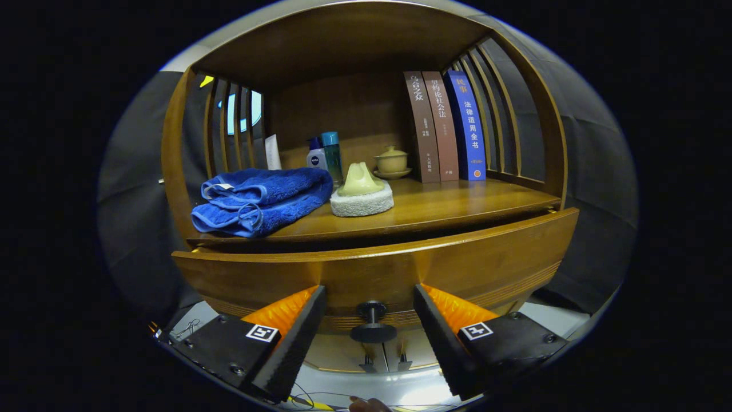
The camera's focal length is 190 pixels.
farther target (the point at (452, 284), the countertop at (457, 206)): countertop at (457, 206)
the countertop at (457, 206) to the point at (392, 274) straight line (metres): 0.116
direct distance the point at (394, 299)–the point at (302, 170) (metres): 0.234
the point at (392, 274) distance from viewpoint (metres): 0.128
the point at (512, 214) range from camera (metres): 0.155
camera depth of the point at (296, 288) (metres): 0.133
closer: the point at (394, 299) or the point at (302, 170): point at (394, 299)
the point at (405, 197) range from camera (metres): 0.251
